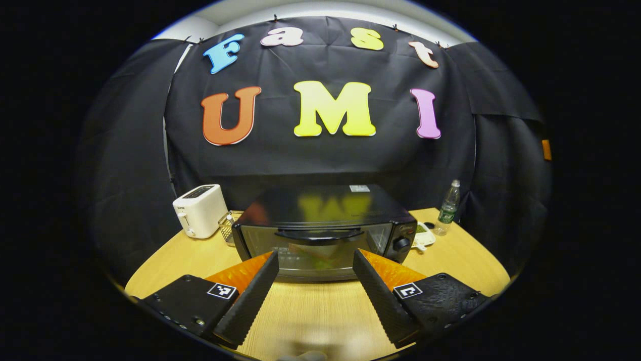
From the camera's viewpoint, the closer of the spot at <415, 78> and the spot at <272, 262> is the spot at <272, 262>.
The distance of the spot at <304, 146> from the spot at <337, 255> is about 43.8 cm.
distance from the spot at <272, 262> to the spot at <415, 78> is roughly 88.3 cm
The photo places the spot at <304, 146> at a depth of 57.1 cm.
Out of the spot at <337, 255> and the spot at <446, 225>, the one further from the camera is the spot at <446, 225>.
